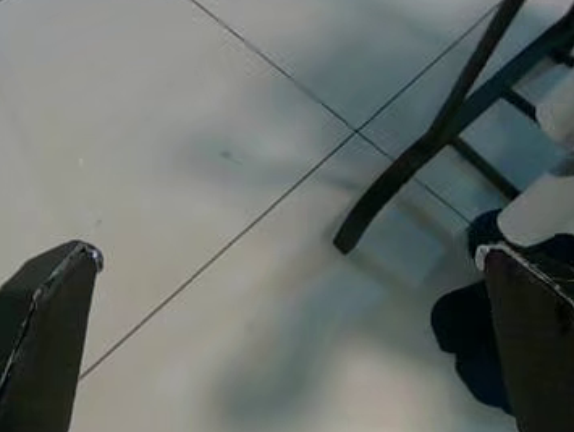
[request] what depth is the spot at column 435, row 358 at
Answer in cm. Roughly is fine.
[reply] It's roughly 80cm from the lens.
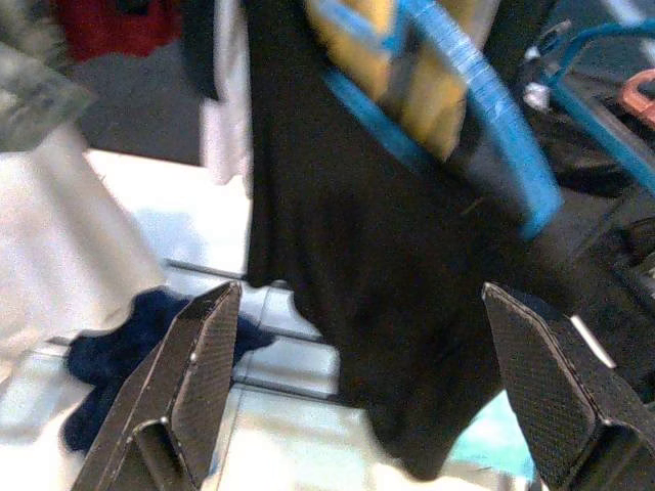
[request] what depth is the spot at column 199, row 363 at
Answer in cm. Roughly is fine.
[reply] It's roughly 8cm from the lens.
